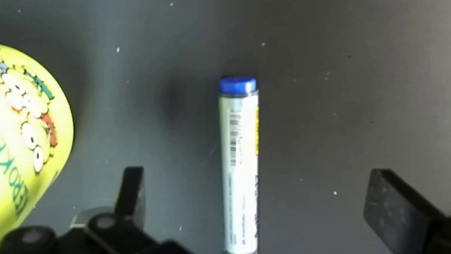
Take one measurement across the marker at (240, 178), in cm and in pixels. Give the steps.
Real size ≈ 1.7 cm
Edge pixels: (222, 178), (258, 178)
Apparent size = 258 − 222 = 36 px
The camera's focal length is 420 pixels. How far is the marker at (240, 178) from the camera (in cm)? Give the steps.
Depth = focal length × real size / apparent size = 420 × 1.7 / 36 = 19.8 cm
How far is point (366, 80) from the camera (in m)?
0.202
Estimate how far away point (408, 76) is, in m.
0.201
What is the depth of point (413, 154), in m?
0.213
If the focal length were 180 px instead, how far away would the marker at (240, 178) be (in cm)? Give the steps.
Depth = focal length × real size / apparent size = 180 × 1.7 / 36 = 8.5 cm
